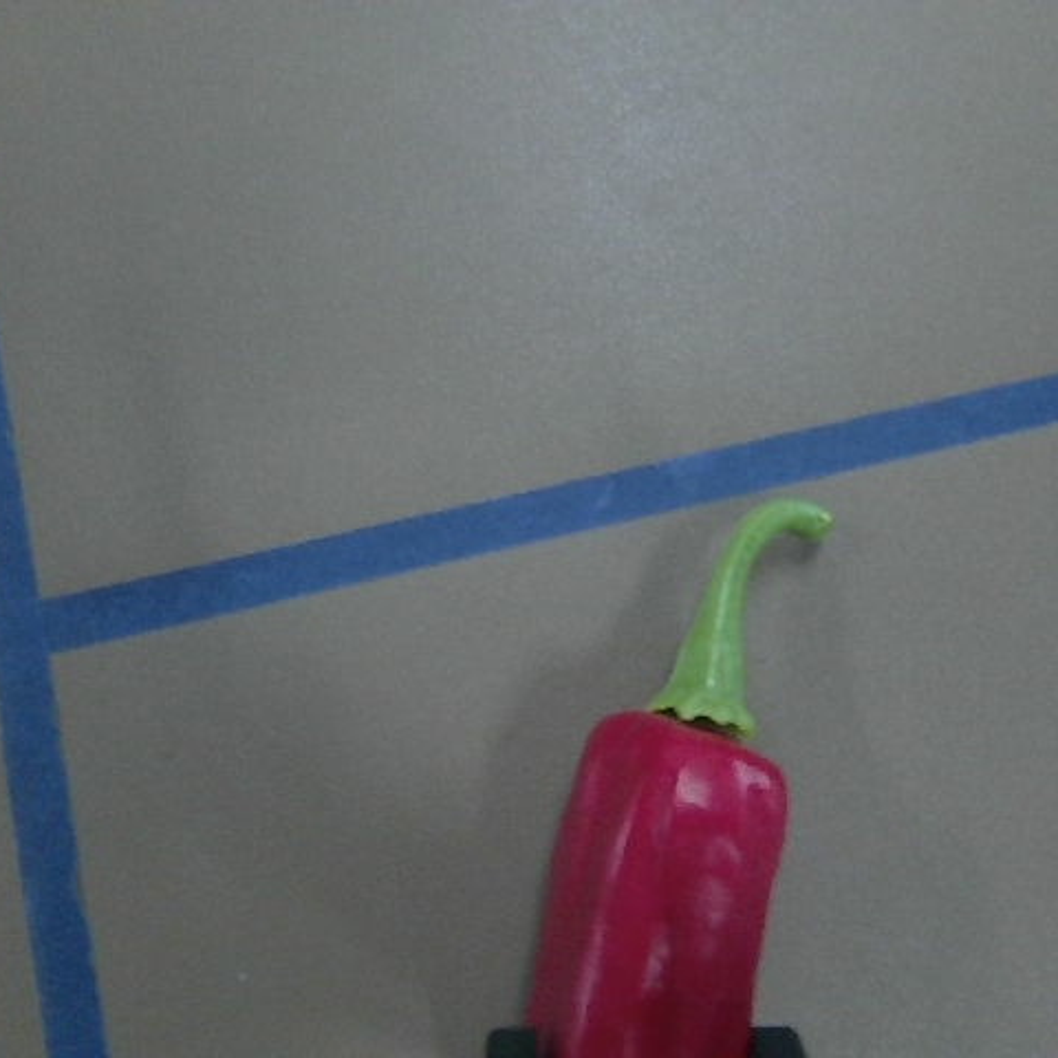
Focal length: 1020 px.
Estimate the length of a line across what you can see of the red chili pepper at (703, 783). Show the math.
True size: about 3.4 cm
Endpoints: (580, 764), (785, 796)
Size in the image = sqrt((785 - 580)^2 + (796 - 764)^2) = 207 px
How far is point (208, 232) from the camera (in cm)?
19.9
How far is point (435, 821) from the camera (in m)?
0.182
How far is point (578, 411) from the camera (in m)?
0.197
